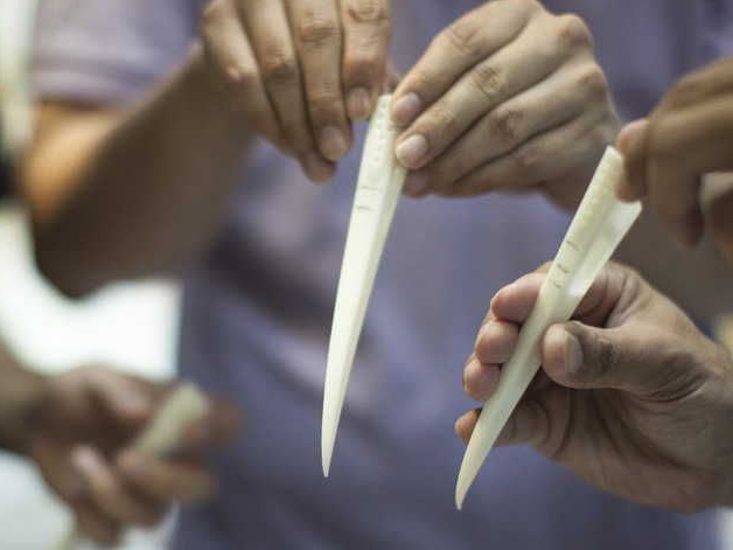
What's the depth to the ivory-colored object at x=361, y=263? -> About 0.444 metres from the camera.
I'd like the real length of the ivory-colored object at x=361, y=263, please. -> close to 0.155 metres
